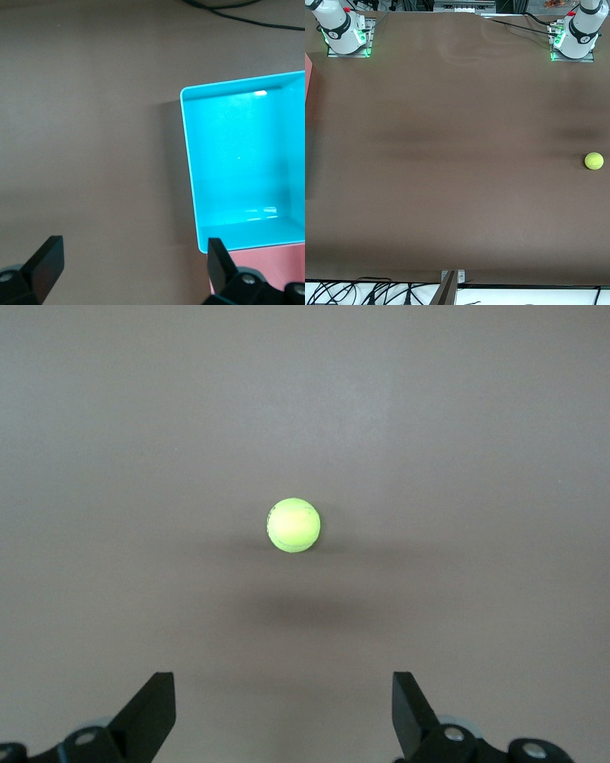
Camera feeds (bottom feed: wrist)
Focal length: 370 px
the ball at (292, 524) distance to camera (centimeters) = 43.7
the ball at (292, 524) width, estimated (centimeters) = 6.6
